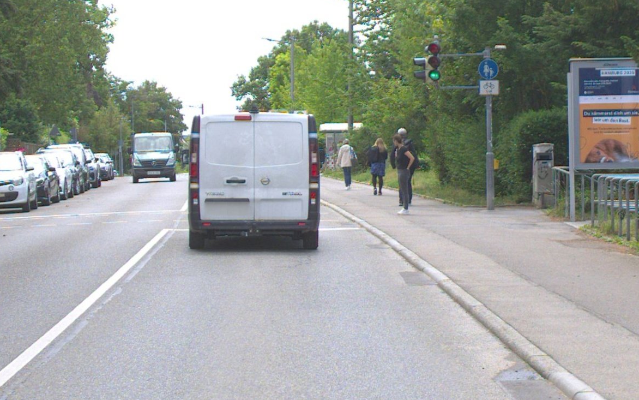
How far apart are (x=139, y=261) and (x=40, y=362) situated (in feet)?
33.7

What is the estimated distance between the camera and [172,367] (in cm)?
1264

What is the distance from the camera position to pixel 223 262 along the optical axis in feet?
76.2

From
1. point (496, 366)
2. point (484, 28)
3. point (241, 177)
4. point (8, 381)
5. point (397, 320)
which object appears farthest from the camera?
point (484, 28)

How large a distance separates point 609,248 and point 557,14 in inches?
483

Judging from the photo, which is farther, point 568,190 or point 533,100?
point 533,100

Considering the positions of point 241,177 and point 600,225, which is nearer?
point 241,177

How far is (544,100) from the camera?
43927mm

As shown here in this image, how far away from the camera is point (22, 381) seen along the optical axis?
39.0 ft

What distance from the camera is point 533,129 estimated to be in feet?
138

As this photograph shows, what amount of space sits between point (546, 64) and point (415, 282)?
2329 centimetres

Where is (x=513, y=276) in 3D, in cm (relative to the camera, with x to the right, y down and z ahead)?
(209, 82, 2013)

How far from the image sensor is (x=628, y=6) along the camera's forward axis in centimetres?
3482

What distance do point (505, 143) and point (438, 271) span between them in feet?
80.8

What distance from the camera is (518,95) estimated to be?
146 feet

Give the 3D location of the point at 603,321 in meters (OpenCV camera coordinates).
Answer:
(2.33, 0.99, 15.36)

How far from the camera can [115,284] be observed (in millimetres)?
19405

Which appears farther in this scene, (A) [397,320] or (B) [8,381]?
(A) [397,320]

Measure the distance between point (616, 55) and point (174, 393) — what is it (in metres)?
24.9

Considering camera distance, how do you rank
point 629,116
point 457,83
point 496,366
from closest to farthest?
1. point 496,366
2. point 629,116
3. point 457,83

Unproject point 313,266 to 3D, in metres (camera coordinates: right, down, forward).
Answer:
(-0.07, 0.79, 22.45)

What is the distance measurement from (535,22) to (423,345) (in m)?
30.5

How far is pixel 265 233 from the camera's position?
82.8 feet
